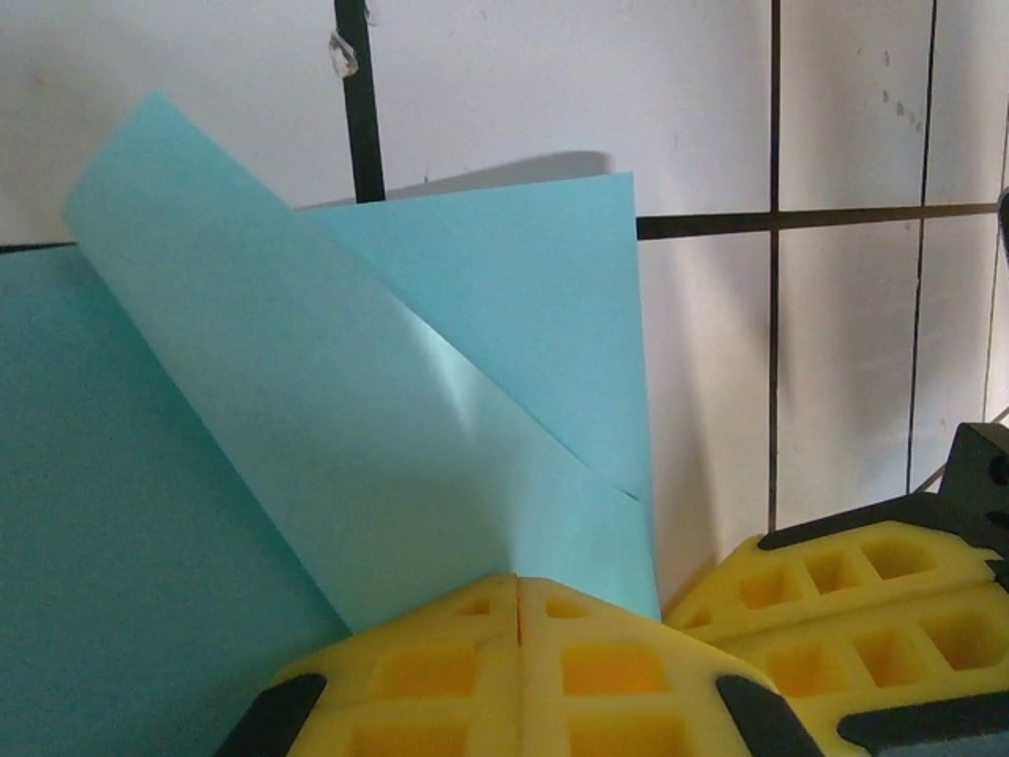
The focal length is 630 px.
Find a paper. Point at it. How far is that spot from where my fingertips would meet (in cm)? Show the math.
Where the fingertips would meet: pixel (511, 609), depth ≈ 9.4 cm
Paper: pixel (407, 480), depth ≈ 7.9 cm
Forward = object depth − fingertip depth = 7.9 − 9.4 = -1.5 cm
Right of the fingertips ≈ -1.3 cm
Down from the fingertips ≈ -2.2 cm
Straight-line distance = √(forward² + right² + down²) = √((-1.5)² + (-1.3)² + (-2.2)²) = 3.0 cm
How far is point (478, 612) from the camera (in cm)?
7.9
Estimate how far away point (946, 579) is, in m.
0.10
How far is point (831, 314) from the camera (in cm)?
16.2
